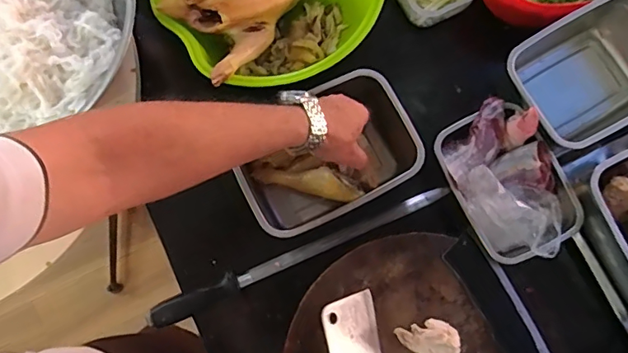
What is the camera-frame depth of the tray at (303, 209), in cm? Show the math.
Edge pixels: (245, 196), (405, 109)
Actual span across the line of sight ≈ 23.0 cm
Span in pixels = √((405 - 245)² + (196 - 109)²) = 182 px
Focal length ≈ 490 px
Depth = focal length × actual span / span in pixels = 490 × 23.0 / 182 = 61.9 cm
